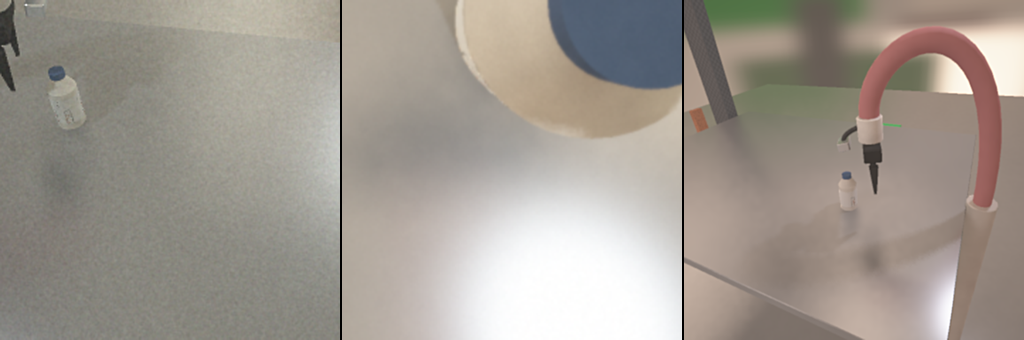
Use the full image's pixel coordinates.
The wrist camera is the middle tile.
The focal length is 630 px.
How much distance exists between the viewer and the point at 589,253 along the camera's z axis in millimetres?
242

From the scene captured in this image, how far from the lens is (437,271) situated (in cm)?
23.7

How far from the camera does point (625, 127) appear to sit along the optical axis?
5.58 inches

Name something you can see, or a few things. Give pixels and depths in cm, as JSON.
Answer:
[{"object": "bottle", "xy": [603, 2], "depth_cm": 10.2}]

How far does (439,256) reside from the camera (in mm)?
236

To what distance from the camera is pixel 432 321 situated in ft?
0.791
